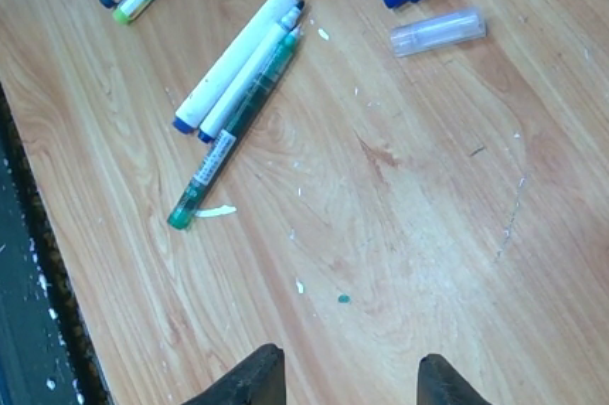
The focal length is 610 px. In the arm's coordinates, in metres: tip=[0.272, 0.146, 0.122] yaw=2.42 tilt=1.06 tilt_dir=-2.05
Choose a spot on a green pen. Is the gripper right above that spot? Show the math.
Green pen: pixel (223, 147)
Spot straight below the gripper: (472, 366)
Error right in the image ~ -0.126 m
Error up in the image ~ 0.113 m
Image right, in the arm's axes = (cos(yaw), sin(yaw)) = (cos(2.42), sin(2.42)) = (-0.751, 0.661)
Image up, in the arm's axes = (-sin(yaw), cos(yaw)) = (-0.661, -0.751)
Move = error right * image right + error up * image up = -0.126 * (-0.751, 0.661) + 0.113 * (-0.661, -0.751) = (0.020, -0.168) m
Target = tip + move = (0.272, 0.146) + (0.020, -0.168) = (0.292, -0.022) m
Length of the move = sqrt(0.020**2 + (-0.168)**2) = 0.169 m
Lined up (within 0.02 m)? 0.169 >= 0.02, so no
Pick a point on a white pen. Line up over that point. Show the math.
White pen: pixel (231, 98)
Spot straight below the gripper: (472, 366)
Error right in the image ~ -0.120 m
Error up in the image ~ 0.138 m
Image right, in the arm's axes = (cos(yaw), sin(yaw)) = (cos(2.42), sin(2.42)) = (-0.751, 0.661)
Image up, in the arm's axes = (-sin(yaw), cos(yaw)) = (-0.661, -0.751)
Move = error right * image right + error up * image up = -0.120 * (-0.751, 0.661) + 0.138 * (-0.661, -0.751) = (-0.001, -0.183) m
Target = tip + move = (0.272, 0.146) + (-0.001, -0.183) = (0.271, -0.037) m
Length of the move = sqrt((-0.001)**2 + (-0.183)**2) = 0.183 m
Lined up to begin with (within 0.02 m)? 0.183 >= 0.02, so no
